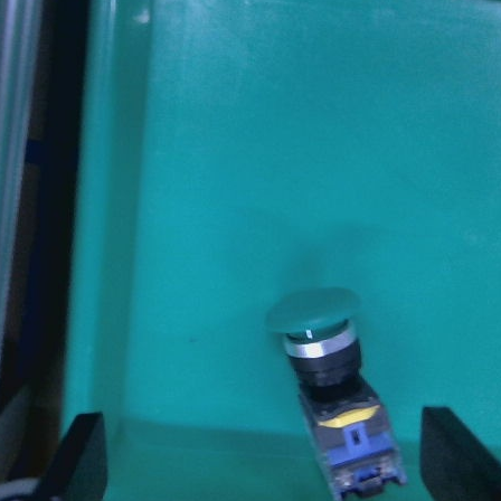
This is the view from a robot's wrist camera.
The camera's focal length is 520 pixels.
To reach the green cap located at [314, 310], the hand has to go right.
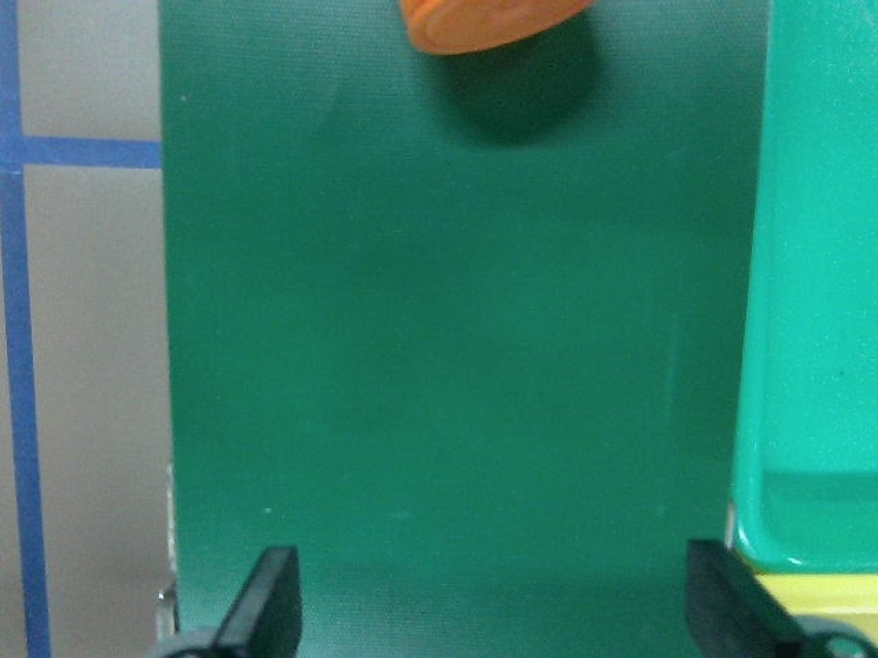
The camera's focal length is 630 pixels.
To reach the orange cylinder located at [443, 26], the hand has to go left.
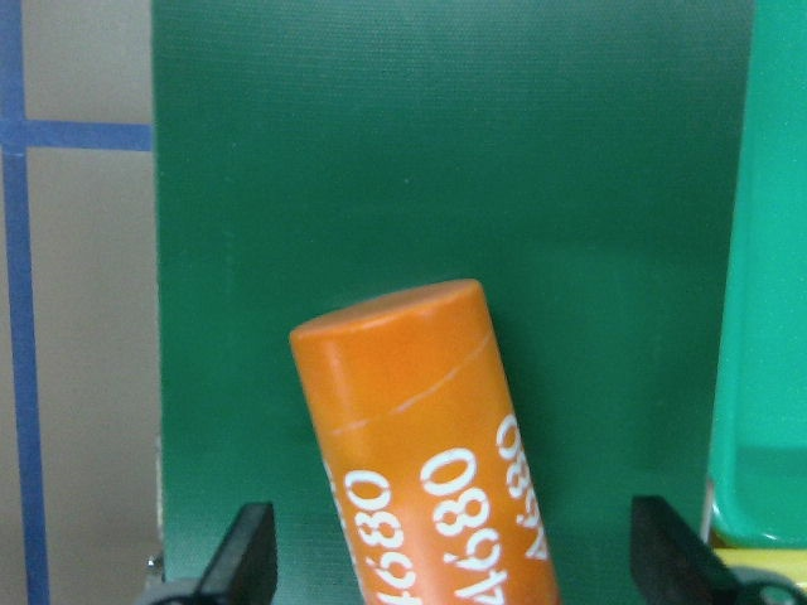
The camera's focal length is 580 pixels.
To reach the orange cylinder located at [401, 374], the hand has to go left.
